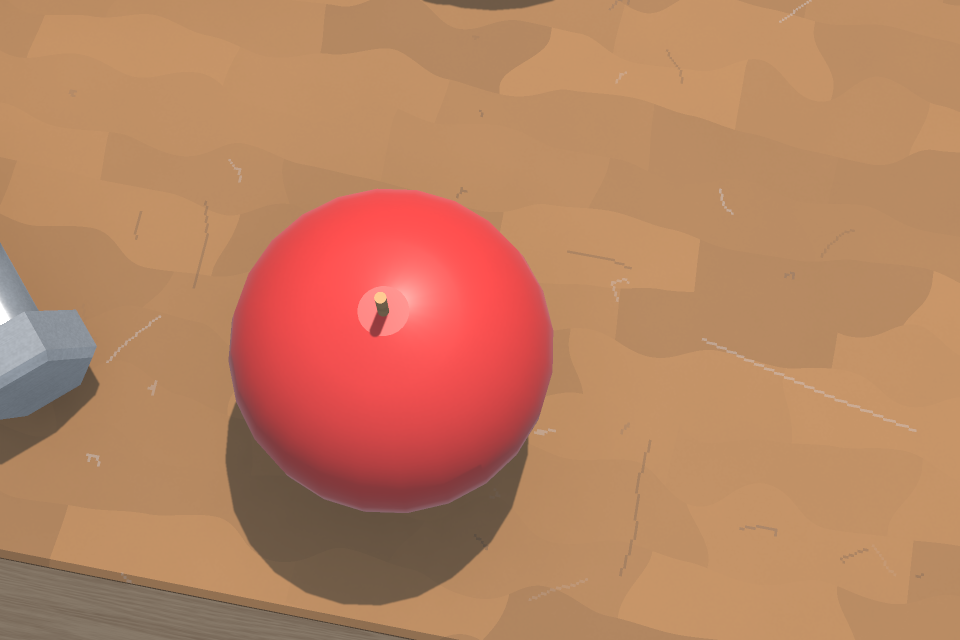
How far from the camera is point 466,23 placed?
0.369m

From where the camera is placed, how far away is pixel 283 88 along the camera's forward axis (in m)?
0.363

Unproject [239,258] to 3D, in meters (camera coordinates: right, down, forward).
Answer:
(-0.066, -0.017, 0.350)

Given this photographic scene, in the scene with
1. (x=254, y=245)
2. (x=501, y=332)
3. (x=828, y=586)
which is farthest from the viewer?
(x=254, y=245)

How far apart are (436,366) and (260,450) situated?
0.275 ft

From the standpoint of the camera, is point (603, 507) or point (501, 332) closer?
point (501, 332)

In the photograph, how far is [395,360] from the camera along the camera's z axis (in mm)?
271

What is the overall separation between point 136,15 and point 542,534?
18.7 cm

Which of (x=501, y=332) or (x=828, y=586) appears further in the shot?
(x=828, y=586)

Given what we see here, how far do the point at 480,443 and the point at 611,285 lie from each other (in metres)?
0.084

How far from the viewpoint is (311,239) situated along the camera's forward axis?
0.932ft

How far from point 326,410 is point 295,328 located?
0.019m

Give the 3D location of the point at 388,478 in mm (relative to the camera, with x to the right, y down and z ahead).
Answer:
(-20, 35, 281)

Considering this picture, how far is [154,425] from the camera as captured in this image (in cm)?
33.8

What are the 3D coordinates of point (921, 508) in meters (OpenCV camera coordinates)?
(0.115, 0.049, 0.334)

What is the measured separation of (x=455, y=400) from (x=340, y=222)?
4.8 cm

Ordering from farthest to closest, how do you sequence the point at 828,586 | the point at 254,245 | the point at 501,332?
the point at 254,245 > the point at 828,586 > the point at 501,332

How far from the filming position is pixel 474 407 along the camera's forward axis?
0.909 feet

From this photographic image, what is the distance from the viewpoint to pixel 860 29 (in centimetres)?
37.0

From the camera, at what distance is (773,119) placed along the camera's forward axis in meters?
0.362

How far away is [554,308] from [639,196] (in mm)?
40

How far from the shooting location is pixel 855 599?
1.075 ft

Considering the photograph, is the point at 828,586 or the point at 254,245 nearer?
the point at 828,586
